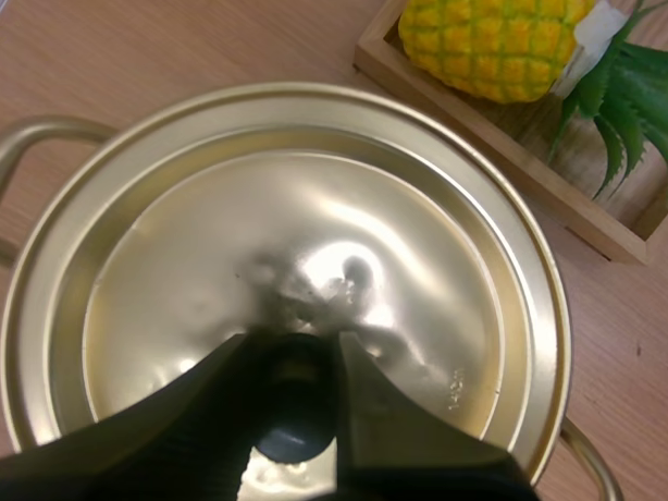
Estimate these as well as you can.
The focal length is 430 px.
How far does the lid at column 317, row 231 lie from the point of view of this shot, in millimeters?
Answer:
Approximately 137 mm.
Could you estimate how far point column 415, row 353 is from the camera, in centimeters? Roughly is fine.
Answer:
Approximately 14 cm.
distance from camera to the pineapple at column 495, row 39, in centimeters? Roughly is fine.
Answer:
Approximately 14 cm.
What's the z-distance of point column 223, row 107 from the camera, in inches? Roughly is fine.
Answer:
Approximately 5 in.
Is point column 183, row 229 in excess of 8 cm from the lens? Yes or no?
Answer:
Yes.
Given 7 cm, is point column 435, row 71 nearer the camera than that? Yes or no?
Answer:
No.
